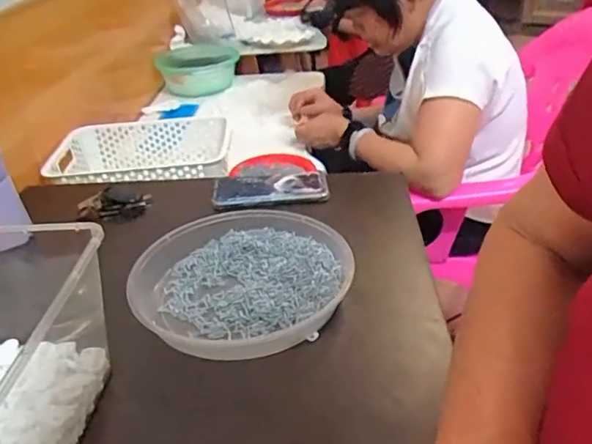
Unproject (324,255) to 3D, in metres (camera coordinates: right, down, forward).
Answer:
(0.033, 0.038, 0.602)

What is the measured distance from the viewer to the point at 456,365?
0.989ft

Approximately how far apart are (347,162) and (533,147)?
17.73 inches

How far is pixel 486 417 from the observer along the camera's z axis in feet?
0.860

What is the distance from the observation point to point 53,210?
2.471 feet

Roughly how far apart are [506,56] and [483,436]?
2.829ft

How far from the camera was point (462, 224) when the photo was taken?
3.556ft

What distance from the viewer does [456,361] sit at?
30.4 centimetres

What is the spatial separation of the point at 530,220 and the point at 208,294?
36.4cm

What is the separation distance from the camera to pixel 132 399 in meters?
0.465

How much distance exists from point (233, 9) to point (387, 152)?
1236mm

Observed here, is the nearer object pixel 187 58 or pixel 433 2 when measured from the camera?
pixel 433 2

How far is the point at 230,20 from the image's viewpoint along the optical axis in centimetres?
189.8

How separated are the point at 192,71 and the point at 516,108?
865 mm

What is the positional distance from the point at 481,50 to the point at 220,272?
0.671m

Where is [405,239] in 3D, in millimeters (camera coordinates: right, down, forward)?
(132, 21, 639)

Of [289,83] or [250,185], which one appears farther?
[289,83]

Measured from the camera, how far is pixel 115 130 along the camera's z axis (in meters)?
1.056

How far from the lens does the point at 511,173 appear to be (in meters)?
1.103

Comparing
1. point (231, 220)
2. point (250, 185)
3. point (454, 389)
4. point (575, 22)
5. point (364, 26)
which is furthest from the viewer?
point (575, 22)

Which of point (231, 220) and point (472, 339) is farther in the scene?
point (231, 220)

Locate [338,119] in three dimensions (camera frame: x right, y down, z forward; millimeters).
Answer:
(92, -220, 1139)

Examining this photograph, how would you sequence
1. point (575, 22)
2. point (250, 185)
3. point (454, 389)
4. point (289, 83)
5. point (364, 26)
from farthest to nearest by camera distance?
1. point (289, 83)
2. point (575, 22)
3. point (364, 26)
4. point (250, 185)
5. point (454, 389)
